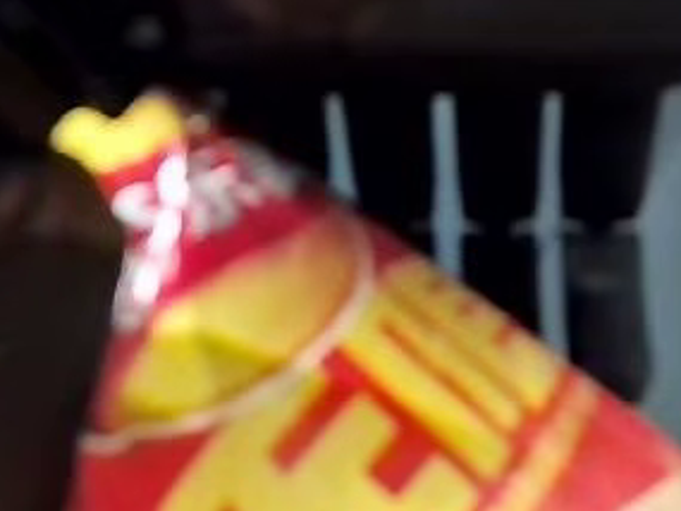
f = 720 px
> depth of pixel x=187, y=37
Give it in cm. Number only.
6.9
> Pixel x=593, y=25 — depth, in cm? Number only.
5.8
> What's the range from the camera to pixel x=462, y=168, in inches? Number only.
4.5
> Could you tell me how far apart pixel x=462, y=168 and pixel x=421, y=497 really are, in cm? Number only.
5.5
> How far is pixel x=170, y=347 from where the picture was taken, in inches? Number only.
3.4
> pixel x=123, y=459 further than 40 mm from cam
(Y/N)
Y
